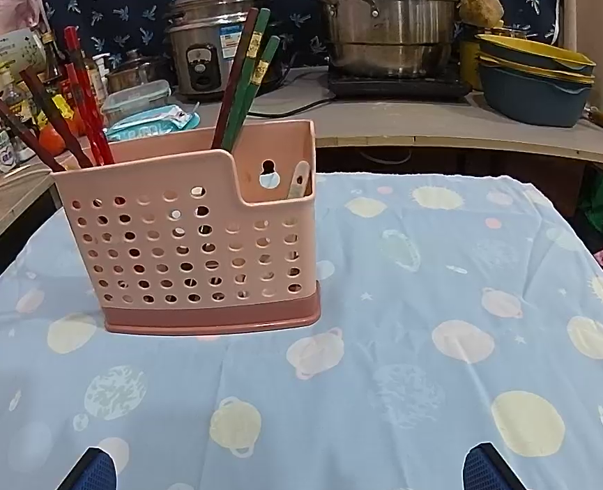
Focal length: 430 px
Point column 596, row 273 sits 15 inches from the camera.
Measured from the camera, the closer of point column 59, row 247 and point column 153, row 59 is point column 59, row 247.
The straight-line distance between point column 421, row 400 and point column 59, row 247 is 17 inches.
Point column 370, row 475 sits 9 inches from the camera.
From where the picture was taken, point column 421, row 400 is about 10 inches away.
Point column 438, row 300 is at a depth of 14 inches.
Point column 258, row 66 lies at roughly 11 inches from the camera.
